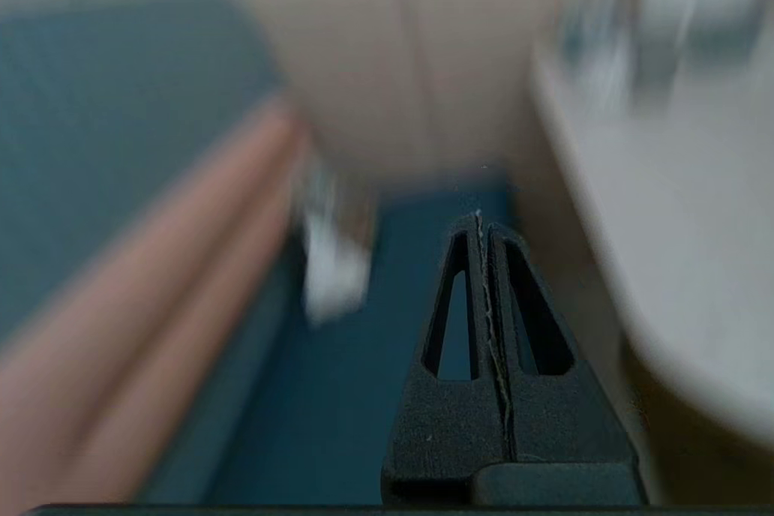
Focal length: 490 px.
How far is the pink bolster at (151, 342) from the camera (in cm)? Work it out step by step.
True size ≈ 22.4 cm
Opposite edges: (83, 273), (197, 389)
Size in pixels = √((197 − 83)² + (389 − 273)²) = 163 px
Depth = focal length × true size / size in pixels = 490 × 22.4 / 163 = 67.3 cm
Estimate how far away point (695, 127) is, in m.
0.71
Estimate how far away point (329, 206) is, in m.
1.19
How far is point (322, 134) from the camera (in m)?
1.53
